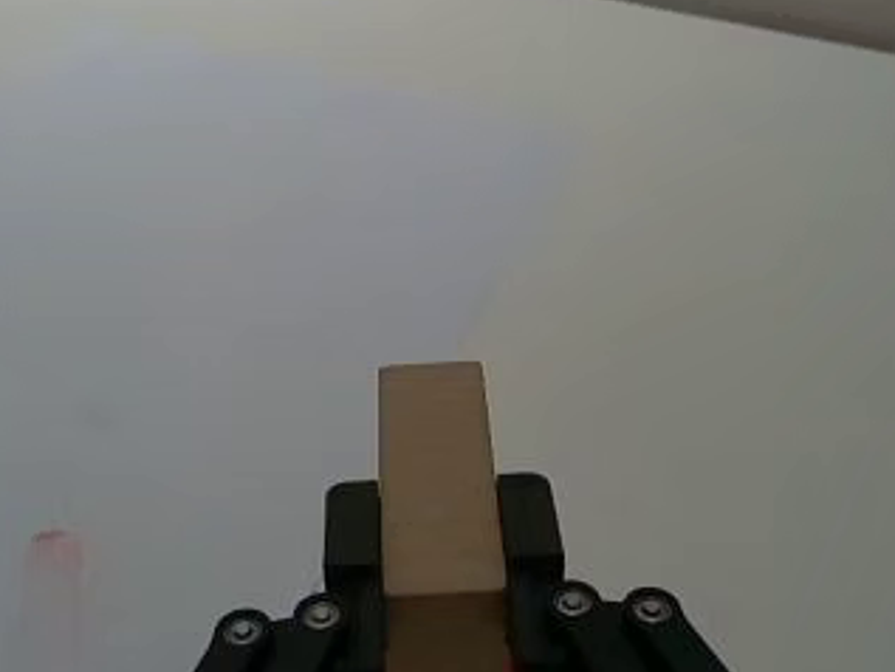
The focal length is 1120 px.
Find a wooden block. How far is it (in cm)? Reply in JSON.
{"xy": [441, 509], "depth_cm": 16.7}
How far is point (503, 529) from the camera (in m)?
0.163
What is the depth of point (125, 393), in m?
0.288
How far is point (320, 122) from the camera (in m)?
0.393
